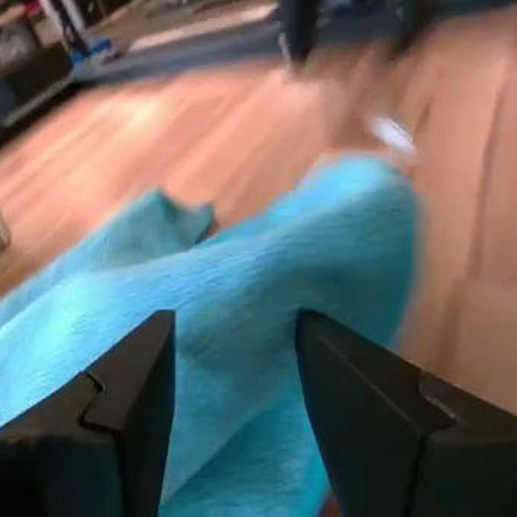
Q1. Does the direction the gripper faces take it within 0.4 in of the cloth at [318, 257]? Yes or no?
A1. No.

